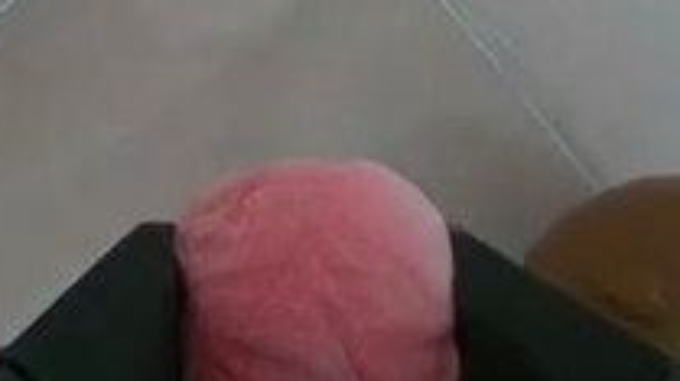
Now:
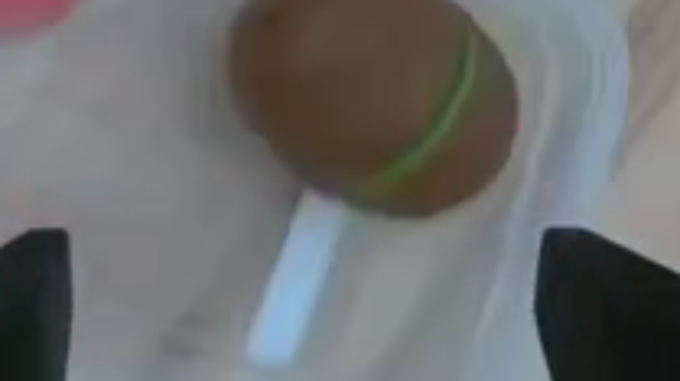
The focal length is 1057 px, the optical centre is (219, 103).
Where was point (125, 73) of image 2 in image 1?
hidden
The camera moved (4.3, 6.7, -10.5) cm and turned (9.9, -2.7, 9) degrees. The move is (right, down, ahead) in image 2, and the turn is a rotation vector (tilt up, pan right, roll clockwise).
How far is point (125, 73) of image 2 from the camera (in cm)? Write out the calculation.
Match in image 1: hidden, so can't triangulate
Estimated depth ≈ 24.6 cm
